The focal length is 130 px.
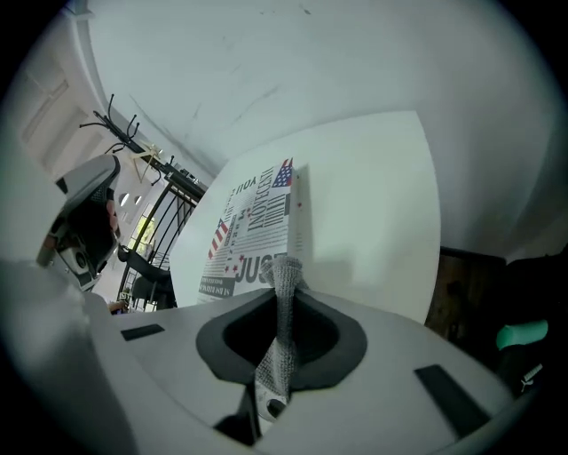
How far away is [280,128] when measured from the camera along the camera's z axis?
0.373 meters

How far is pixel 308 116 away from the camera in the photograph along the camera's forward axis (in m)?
0.300

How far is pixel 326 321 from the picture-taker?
0.062m

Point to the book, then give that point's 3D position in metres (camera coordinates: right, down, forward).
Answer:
(252, 222), at (-0.047, -0.005, 0.192)

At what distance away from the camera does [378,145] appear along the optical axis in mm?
170

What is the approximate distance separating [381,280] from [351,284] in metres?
0.028

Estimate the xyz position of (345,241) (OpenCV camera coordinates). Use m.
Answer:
(0.065, 0.016, 0.136)

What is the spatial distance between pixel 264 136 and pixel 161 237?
317.1cm

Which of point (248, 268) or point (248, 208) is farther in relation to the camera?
point (248, 208)

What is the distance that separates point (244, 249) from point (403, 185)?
0.214 metres

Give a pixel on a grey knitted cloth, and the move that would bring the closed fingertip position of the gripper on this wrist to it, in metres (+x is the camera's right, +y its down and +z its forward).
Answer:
[282, 329], offset (0.005, 0.026, -0.017)

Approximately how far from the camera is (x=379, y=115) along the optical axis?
20.5cm

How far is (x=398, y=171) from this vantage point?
13.3cm

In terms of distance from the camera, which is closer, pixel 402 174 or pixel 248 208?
pixel 402 174

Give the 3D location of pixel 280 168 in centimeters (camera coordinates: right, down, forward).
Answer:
(-0.8, -10.1, 22.3)

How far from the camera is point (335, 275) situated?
0.125 metres

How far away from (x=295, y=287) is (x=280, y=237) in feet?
0.209

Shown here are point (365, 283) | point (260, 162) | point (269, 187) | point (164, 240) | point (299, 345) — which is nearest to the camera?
point (299, 345)

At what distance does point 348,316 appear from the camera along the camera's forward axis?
61mm
